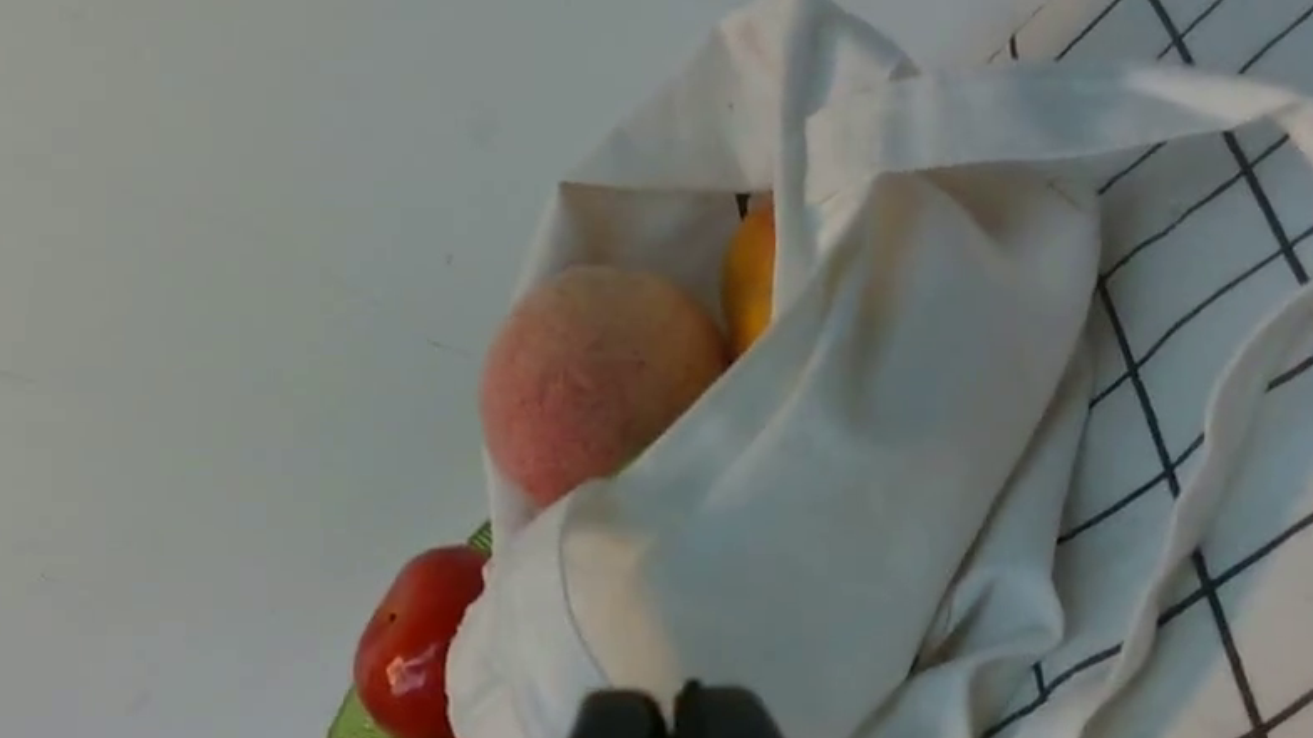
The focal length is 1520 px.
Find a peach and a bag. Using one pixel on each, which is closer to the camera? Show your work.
Peach: at (588, 372), depth ≈ 41.8 cm
Bag: at (858, 481), depth ≈ 34.2 cm
Comparison: 34.2 < 41.8
Closer to the camera: bag
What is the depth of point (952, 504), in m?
0.354
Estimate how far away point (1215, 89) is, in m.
0.339
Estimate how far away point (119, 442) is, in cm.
69.7
